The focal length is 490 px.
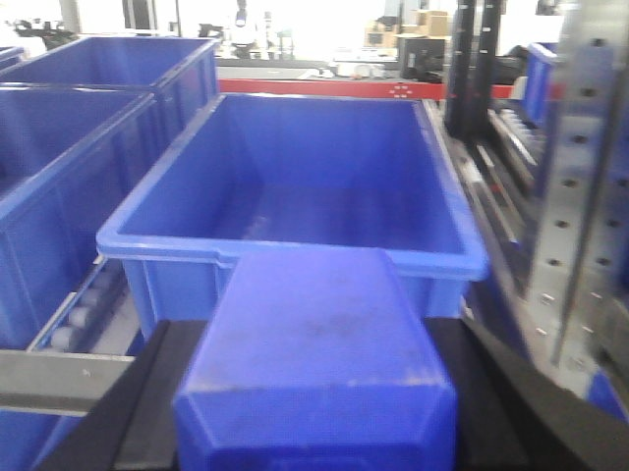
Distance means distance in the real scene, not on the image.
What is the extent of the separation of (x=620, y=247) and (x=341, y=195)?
0.44 metres

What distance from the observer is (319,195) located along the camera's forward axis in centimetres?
84.3

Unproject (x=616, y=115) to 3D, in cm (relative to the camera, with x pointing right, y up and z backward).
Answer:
(27.7, 9.5, -44.9)

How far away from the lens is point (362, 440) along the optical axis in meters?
0.06

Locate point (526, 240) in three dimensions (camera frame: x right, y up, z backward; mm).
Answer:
(229, -24, -529)

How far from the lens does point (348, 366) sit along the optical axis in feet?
0.23

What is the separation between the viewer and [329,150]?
2.682 feet

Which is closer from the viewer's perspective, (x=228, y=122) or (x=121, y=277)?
(x=121, y=277)

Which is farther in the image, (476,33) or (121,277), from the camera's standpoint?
(476,33)

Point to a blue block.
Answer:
[314,343]

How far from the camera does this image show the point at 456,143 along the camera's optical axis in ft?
3.68

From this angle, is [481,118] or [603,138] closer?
[603,138]

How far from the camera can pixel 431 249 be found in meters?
0.57

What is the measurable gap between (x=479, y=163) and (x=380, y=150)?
347 millimetres

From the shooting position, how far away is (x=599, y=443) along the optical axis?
0.215 ft

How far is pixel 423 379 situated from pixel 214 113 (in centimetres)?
71.2

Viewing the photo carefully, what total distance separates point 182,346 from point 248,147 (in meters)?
0.75

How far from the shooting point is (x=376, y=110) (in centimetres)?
78.1
